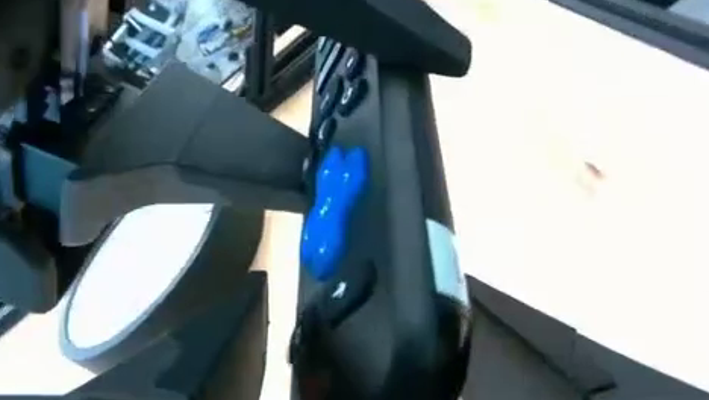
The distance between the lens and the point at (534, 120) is 11.3 in.
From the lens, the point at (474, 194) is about 10.9 in away.
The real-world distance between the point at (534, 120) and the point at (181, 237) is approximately 10.9 in.
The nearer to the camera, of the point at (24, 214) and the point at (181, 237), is the point at (24, 214).
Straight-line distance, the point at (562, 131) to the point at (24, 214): 9.8 in.
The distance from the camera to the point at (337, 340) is 3.1 in.
